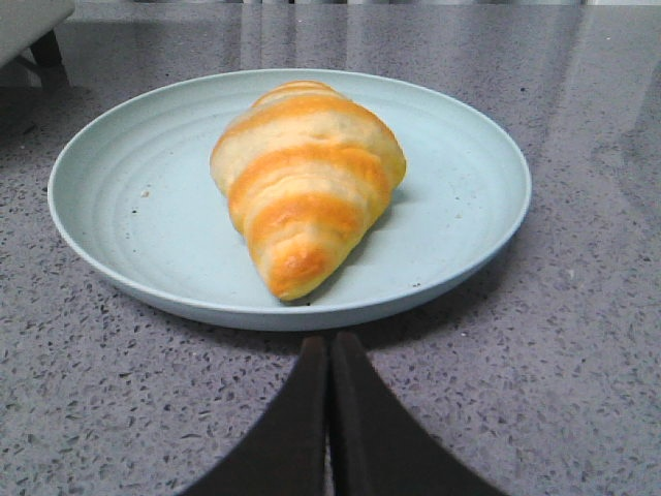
The camera sees the bread located at 307,182 at a depth of 193 mm.
The bread located at 307,182 measures 78 mm across.
The camera is separated from the pale green plate located at 135,206 by 237 mm.
The bread located at 307,182 lies at a distance from the pale green plate located at 135,206 of about 93 mm.
